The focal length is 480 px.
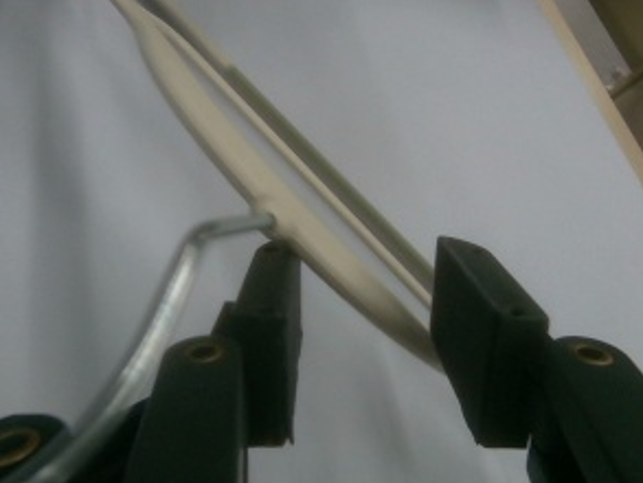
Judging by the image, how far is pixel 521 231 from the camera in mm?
263

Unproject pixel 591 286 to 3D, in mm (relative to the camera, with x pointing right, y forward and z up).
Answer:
(154, 270, -26)

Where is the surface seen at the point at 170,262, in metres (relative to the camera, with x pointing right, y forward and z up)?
(-0.049, 0.154, -0.007)

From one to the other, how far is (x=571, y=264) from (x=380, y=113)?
0.139m

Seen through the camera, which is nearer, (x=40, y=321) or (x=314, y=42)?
(x=40, y=321)

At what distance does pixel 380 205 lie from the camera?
0.219m

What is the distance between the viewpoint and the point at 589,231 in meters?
0.297

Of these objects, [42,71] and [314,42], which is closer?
[42,71]

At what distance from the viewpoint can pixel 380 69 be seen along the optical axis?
0.889 ft

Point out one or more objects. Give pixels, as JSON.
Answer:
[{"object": "wire hook", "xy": [159, 299]}]

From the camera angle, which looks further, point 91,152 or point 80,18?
point 80,18

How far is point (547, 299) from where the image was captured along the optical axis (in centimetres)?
24.6

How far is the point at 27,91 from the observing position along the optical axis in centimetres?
16.5

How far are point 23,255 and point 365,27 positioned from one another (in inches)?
8.89

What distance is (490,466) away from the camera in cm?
18.2

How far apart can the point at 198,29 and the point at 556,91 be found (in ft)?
0.941

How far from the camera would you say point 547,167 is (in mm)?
309

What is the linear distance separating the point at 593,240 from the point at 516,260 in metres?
0.082
